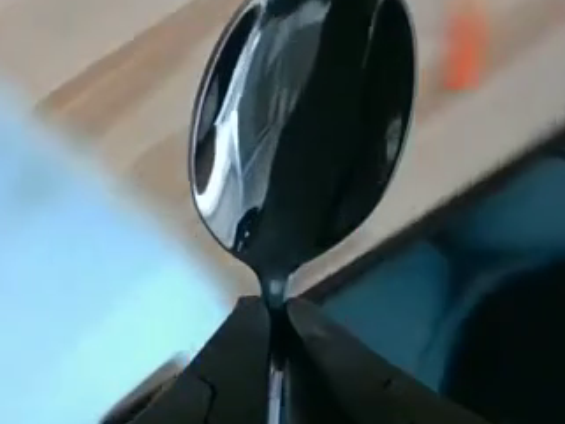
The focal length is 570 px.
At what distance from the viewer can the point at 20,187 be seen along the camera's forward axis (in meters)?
0.24

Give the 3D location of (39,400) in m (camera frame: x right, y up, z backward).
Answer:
(-0.138, -0.107, -0.309)

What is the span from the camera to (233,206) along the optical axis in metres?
0.10

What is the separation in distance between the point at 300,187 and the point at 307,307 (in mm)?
21

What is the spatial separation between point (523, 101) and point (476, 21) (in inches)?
2.83

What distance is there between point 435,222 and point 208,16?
8.04 inches

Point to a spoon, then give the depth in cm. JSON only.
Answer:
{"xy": [303, 102], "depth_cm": 9.6}

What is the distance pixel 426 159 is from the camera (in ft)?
1.11

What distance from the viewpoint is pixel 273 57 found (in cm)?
9.4

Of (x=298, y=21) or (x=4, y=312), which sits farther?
(x=4, y=312)

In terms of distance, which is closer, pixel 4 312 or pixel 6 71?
pixel 6 71

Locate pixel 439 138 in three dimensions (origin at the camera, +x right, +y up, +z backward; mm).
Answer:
(87, 42, -334)

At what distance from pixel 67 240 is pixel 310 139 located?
0.653 ft

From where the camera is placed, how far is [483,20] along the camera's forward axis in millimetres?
301

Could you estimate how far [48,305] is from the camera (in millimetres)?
278

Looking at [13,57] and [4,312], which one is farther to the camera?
[4,312]

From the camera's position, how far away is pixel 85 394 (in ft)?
1.06

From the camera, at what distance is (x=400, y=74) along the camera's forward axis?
99mm
